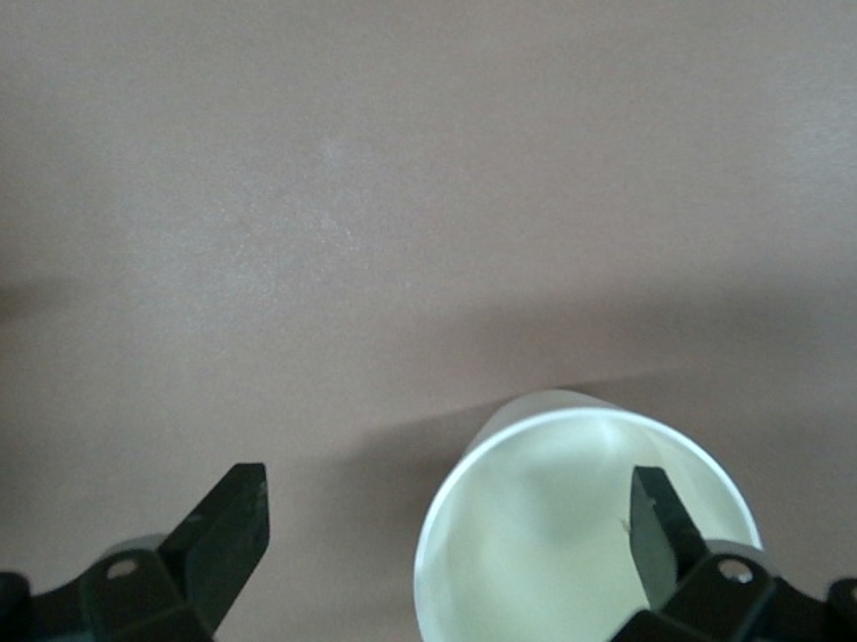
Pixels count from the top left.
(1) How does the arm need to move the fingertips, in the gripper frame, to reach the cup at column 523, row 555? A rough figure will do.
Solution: right 22 millimeters, down 38 millimeters, forward 39 millimeters
